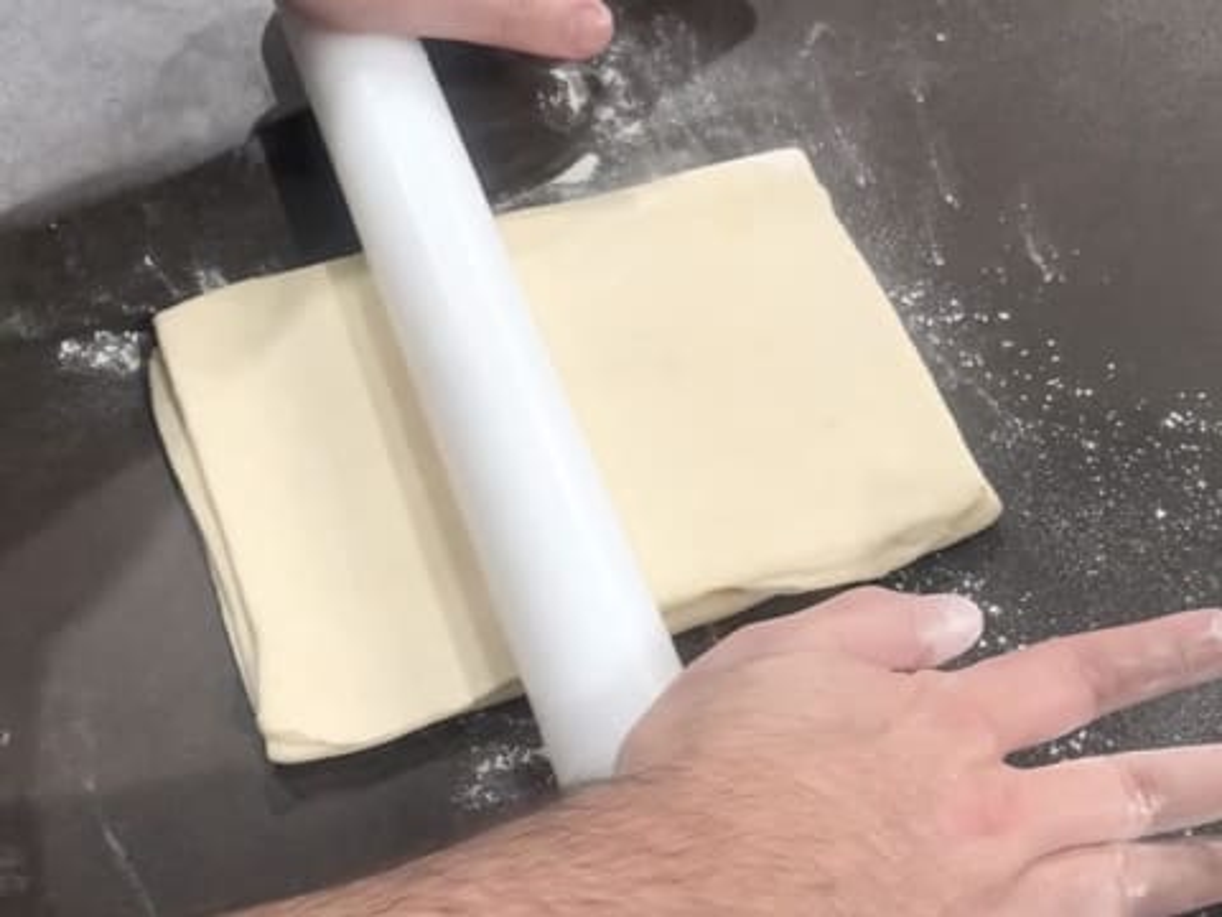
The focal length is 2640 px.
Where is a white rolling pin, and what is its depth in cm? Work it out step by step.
Position in the image: (492, 396)
Edge pixels: (347, 36), (614, 755)
Size in pixels = sqrt((614 - 347)^2 + (755 - 36)^2) = 767 px
True size: about 25.5 cm
Depth = focal length * true size / size in pixels = 2640 * 25.5 / 767 = 87.8 cm
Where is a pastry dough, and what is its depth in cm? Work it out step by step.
Position in the image: (665, 411)
Edge pixels: (207, 533), (917, 357)
Size in pixels = sqrt((917 - 207)^2 + (533 - 357)^2) = 731 px
True size: about 25.5 cm
Depth = focal length * true size / size in pixels = 2640 * 25.5 / 731 = 92.1 cm
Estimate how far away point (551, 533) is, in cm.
85.6
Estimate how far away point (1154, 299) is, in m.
0.985
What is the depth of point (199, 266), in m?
0.988
